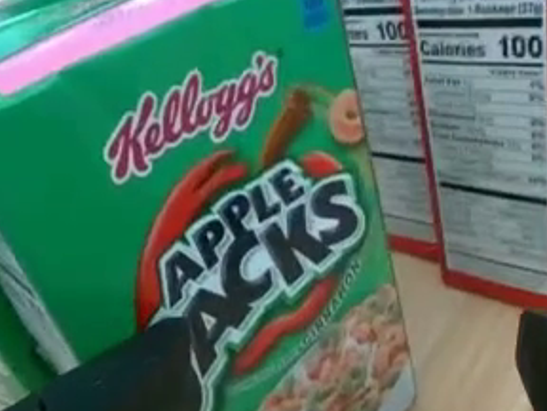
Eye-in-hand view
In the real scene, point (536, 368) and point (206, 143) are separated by 6.7 cm, point to point.
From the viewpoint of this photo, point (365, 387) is 15.6 cm away.
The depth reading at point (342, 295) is 14.0 cm.
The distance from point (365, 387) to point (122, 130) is 9.5 cm.
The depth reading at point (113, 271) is 10.2 cm.
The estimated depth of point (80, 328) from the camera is 10.1 cm.
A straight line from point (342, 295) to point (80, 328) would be 6.1 cm long.
